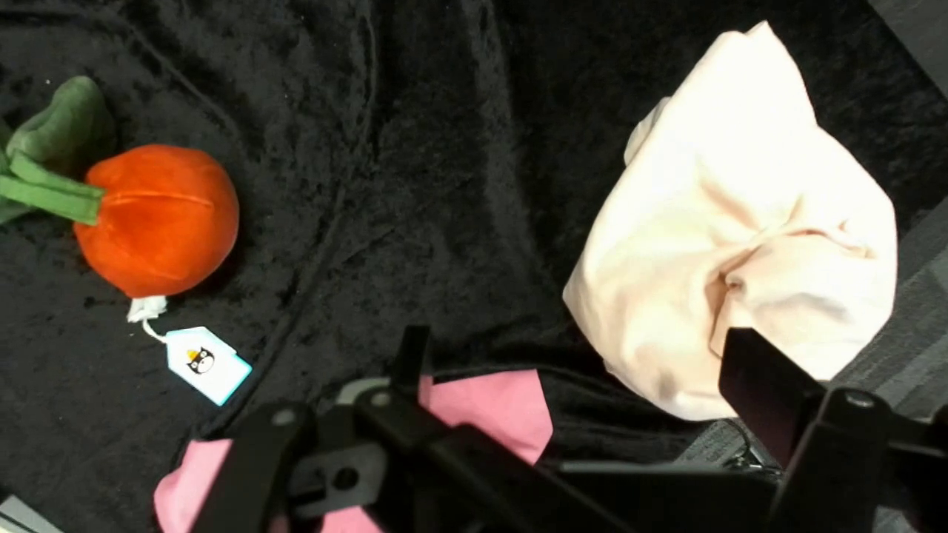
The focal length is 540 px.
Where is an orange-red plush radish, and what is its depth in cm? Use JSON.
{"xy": [159, 221], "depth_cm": 26.6}
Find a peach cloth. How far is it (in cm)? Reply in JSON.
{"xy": [740, 214], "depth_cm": 30.2}
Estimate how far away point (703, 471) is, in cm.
9.6
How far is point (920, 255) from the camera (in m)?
0.38
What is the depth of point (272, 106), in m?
0.32
